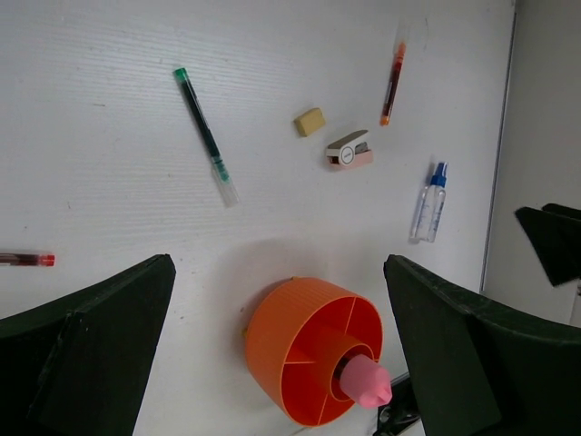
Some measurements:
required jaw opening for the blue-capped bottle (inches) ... 1.6
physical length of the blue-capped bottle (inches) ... 5.2
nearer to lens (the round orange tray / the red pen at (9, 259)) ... red pen
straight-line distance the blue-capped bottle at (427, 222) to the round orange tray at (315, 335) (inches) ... 12.5
